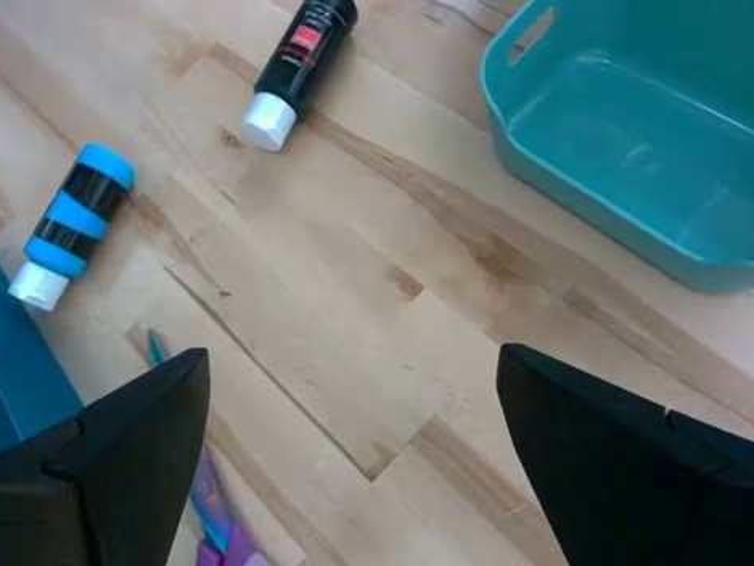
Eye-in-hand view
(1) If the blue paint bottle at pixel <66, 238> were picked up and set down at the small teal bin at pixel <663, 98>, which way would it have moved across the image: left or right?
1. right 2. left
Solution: 1. right
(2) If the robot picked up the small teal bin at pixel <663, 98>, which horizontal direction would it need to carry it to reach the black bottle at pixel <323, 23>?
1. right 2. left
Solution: 2. left
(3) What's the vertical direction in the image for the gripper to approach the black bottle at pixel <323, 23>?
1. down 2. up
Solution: 2. up
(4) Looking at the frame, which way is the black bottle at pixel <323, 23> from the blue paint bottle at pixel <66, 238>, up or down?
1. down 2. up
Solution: 2. up
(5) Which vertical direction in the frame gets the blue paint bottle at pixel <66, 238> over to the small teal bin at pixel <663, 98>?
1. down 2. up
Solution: 2. up
